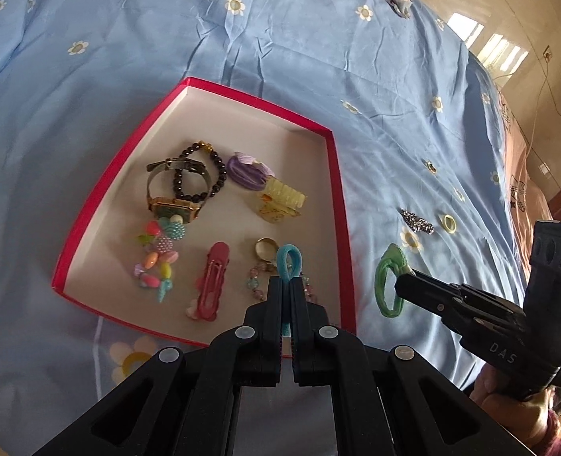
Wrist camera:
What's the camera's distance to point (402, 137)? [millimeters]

approximately 482 millimeters

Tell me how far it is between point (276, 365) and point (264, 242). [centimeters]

approximately 15 centimeters

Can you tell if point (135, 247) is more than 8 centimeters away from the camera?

yep

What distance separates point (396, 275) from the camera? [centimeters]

approximately 17 centimeters

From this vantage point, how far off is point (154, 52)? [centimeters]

approximately 32 centimeters

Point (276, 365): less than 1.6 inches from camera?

nope

